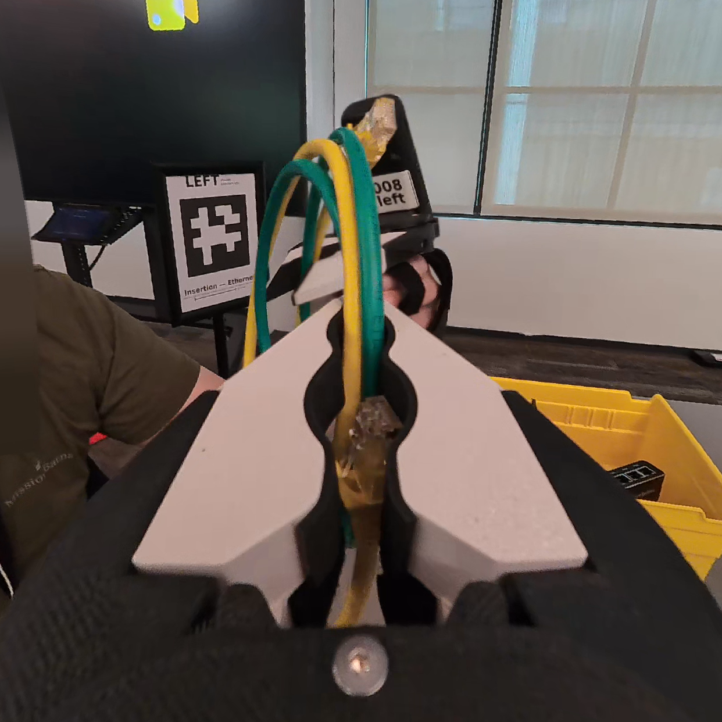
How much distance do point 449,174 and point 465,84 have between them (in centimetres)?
49.3

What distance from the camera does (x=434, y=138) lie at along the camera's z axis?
2.73 meters

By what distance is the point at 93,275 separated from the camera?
10.150ft

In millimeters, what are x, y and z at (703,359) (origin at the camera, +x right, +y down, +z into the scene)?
(1958, -15, 2647)

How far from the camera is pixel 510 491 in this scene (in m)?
0.08

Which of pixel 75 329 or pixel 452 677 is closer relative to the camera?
pixel 452 677

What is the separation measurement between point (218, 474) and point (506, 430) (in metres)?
0.05

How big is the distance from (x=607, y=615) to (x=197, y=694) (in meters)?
0.05

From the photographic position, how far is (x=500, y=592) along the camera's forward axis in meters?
0.06

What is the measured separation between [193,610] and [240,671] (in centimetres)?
1.3

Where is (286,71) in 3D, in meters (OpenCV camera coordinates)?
(-0.220, -0.861, 1.352)

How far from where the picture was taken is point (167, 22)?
137.0 cm

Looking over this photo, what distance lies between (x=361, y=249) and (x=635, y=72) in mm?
3101

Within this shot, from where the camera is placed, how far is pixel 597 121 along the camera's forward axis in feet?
8.25

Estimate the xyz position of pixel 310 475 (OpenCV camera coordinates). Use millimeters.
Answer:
(-8, 19, 79)

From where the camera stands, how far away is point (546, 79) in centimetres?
249.4

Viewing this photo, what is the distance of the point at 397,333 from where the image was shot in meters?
0.11

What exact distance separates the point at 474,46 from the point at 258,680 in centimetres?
310.8

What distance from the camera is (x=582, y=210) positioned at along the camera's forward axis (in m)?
2.70
